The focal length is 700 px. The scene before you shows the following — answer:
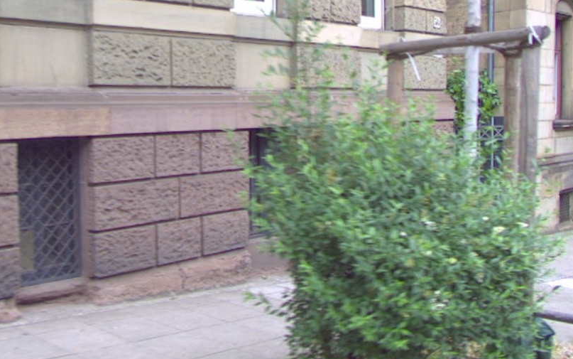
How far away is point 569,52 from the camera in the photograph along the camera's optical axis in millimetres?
15069

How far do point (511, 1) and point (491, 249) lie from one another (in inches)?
170

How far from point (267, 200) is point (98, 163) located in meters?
3.03

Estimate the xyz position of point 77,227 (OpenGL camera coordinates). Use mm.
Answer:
(-1760, -400, -5789)

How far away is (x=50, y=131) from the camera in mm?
5197

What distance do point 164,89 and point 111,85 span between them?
60cm

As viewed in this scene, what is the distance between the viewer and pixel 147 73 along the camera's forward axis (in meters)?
6.10

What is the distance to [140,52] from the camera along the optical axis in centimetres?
603

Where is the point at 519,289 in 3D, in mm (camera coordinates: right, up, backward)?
(2299, -1078, -7981)

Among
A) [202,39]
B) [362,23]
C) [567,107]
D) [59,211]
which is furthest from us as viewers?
[567,107]

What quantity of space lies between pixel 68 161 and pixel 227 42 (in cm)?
200

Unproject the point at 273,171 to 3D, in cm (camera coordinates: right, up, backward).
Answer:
(-6, 3, -295)

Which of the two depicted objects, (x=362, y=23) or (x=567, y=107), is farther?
(x=567, y=107)

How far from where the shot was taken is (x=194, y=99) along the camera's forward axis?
21.1ft

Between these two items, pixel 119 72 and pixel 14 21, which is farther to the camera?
pixel 119 72

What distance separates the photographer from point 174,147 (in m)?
6.38

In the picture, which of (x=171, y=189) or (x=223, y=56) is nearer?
(x=171, y=189)

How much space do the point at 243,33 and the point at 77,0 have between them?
2.09 m

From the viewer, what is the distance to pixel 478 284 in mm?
8125

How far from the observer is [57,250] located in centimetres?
593

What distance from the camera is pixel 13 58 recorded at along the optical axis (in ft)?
16.8

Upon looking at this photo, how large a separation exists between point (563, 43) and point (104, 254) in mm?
11882

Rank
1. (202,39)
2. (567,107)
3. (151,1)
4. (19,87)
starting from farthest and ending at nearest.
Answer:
(567,107) → (202,39) → (151,1) → (19,87)
